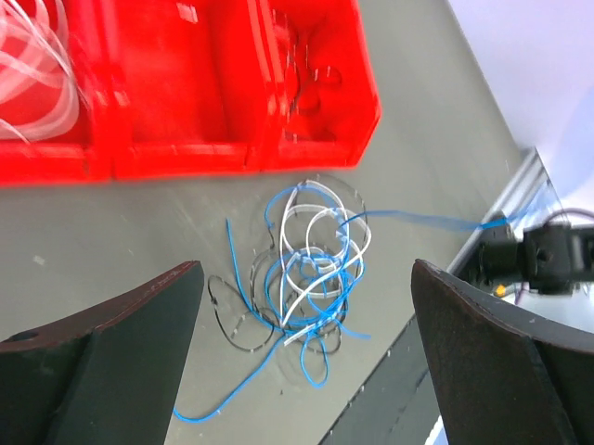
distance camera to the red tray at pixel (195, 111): 13 in
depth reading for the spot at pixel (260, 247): 14 in
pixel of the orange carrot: can't see any orange carrot
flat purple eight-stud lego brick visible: nope
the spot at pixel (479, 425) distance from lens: 4 in
